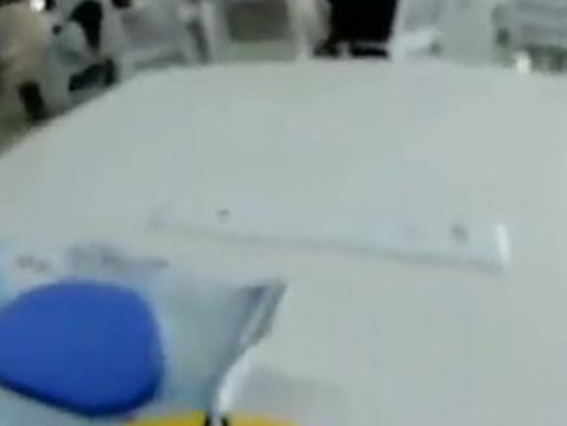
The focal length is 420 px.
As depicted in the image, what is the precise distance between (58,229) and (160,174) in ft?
0.426

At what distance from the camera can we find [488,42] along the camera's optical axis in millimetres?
2410

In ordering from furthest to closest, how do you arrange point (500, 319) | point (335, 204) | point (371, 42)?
point (371, 42), point (335, 204), point (500, 319)

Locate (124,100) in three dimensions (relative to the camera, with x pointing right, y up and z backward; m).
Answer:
(-0.308, 0.226, -0.773)

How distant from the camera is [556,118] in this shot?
19.40 inches

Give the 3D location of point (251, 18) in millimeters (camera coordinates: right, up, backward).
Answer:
(-133, 1005, -2027)

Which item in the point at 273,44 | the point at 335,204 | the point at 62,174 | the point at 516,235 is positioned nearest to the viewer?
the point at 516,235

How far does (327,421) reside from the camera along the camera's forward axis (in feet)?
0.635

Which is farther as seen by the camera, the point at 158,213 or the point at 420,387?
the point at 158,213

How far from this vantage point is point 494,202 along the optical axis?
34.1cm

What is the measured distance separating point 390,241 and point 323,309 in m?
0.085

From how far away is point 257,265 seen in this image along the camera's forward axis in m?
0.304

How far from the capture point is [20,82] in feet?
12.502

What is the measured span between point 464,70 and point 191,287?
70.3cm

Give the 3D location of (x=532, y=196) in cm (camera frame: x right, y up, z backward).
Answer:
(23.3, 1.7, -34.4)

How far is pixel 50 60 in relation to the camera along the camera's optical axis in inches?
146.65

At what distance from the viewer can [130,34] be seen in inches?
95.08

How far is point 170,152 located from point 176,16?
241.3cm

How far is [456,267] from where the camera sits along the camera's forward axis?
0.280 meters

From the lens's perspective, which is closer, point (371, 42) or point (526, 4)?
point (371, 42)

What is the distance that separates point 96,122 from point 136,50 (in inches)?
82.77

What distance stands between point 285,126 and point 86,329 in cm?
40.8

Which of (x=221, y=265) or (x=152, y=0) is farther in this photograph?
(x=152, y=0)
